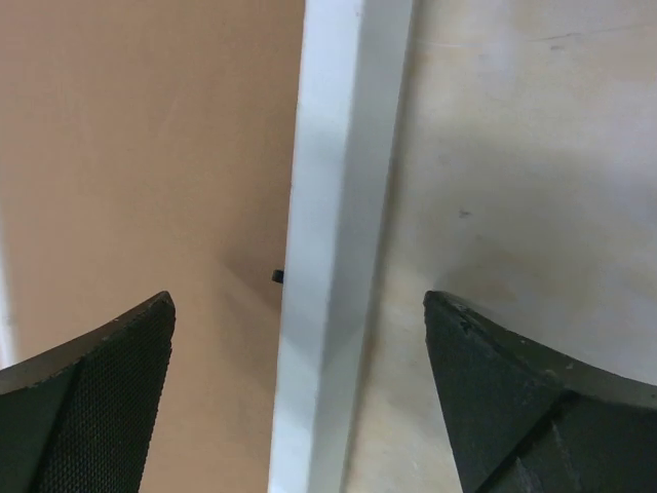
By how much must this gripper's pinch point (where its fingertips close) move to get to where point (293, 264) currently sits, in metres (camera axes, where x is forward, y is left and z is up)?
(0.008, 0.003, 0.013)

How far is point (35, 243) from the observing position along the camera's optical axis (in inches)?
13.99

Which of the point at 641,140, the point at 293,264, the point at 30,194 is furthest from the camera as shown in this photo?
the point at 30,194

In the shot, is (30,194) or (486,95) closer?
(486,95)

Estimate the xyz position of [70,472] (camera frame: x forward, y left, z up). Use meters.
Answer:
(0.077, 0.047, -0.041)

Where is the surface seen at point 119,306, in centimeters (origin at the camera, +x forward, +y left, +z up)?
(28.5, 13.9, -4.0)

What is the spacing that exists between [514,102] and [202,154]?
0.466 feet

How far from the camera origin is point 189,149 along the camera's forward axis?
0.721 feet

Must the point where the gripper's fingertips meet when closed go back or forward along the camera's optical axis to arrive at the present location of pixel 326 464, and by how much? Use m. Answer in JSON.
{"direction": "forward", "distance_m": 0.035}

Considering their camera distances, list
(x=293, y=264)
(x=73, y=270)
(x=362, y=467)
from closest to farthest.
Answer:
(x=293, y=264) < (x=362, y=467) < (x=73, y=270)

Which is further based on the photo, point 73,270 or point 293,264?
point 73,270

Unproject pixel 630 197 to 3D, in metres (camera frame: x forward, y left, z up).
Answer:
(0.119, -0.078, 0.013)

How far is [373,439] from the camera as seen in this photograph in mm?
180

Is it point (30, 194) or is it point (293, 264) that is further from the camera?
point (30, 194)

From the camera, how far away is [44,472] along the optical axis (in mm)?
69

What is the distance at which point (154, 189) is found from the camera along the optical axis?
0.24 m

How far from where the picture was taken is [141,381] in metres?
0.11

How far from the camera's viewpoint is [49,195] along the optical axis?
32.4 centimetres

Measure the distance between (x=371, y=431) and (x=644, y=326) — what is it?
10.3cm

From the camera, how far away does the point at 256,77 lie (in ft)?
0.61

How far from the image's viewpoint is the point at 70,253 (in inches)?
12.52

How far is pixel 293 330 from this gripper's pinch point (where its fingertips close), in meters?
0.02

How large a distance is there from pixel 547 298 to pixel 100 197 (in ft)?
0.86

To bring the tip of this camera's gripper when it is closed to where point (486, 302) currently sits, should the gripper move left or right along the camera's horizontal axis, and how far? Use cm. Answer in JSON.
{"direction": "right", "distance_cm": 6.0}

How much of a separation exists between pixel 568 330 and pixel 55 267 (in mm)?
352

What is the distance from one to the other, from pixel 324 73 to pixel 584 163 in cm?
7.7

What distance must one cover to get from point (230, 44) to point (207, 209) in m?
0.08
